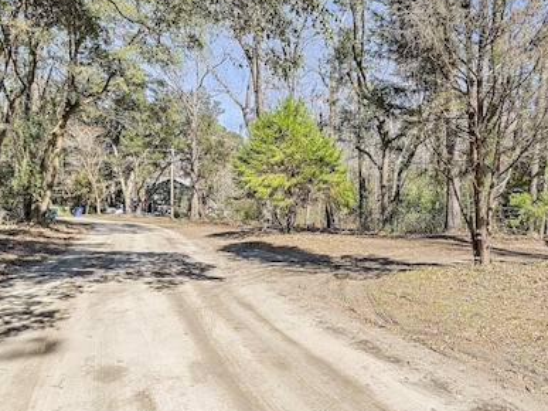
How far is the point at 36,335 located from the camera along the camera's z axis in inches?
199

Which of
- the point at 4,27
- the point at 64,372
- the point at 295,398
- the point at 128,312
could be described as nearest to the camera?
the point at 295,398

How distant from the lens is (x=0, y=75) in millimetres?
18122

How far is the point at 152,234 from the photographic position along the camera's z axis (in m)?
19.4

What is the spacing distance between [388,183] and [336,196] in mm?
7902

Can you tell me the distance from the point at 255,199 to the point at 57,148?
33.1ft

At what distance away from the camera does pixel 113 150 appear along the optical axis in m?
41.8

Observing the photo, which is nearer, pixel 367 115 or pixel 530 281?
pixel 530 281

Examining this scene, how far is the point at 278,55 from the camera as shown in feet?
21.6

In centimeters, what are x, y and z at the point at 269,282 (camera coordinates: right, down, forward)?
(-4, 141, 811)

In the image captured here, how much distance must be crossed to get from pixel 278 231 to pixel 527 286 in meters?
12.3

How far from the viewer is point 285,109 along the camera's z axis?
16184mm

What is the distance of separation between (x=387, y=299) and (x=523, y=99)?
3.95 metres

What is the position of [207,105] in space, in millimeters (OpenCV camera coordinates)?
(-4834, -7581, 34214)

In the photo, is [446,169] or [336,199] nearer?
[446,169]

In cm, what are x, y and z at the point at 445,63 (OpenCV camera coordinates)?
(283, -234, 689)

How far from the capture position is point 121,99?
20.3 metres

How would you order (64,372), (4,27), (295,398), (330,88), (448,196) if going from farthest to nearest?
(330,88)
(448,196)
(4,27)
(64,372)
(295,398)

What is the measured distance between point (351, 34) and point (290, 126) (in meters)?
5.59

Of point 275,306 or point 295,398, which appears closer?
point 295,398

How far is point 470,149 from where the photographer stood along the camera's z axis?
743cm

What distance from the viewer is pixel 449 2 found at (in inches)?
268

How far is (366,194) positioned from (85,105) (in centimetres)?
1360
